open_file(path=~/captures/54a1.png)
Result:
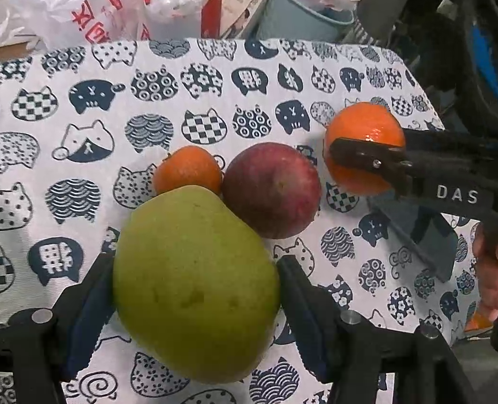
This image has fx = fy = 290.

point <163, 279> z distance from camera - 8.3 centimeters
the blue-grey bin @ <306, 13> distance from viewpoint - 57.9 centimeters
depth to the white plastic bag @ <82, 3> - 41.5 centimeters
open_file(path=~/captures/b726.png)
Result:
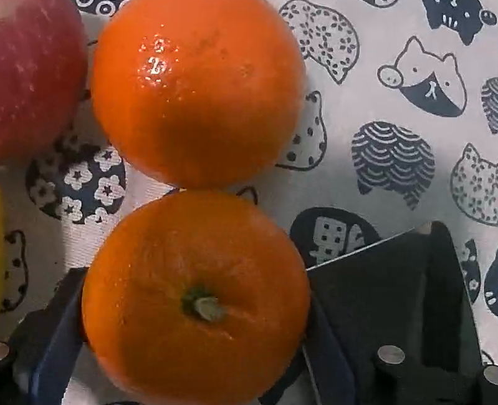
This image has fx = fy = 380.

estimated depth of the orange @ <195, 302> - 8.0 centimeters
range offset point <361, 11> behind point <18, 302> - 3.7 centimeters
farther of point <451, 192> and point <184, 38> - Point <451, 192>
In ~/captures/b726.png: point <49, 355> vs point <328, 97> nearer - Point <49, 355>
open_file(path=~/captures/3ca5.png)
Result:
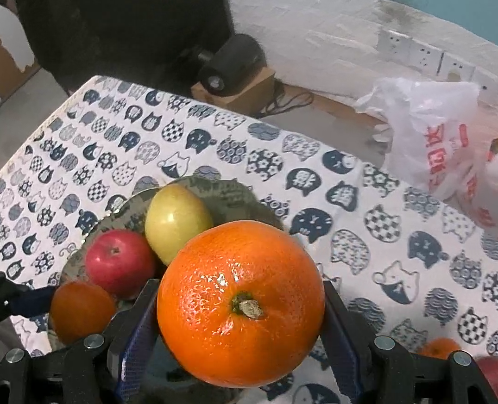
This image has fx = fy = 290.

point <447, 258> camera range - 23.1 centimeters
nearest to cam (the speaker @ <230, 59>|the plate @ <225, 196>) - The plate
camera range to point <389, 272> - 23.9 centimeters
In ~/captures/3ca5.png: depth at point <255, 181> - 31.7 centimeters
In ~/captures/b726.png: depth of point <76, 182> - 13.2 centimeters
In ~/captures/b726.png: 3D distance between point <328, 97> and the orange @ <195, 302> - 10.7 centimeters
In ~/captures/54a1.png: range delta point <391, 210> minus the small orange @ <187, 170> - 10.4 centimeters
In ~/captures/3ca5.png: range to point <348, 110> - 83.9 centimeters
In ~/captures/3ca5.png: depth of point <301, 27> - 71.1 centimeters
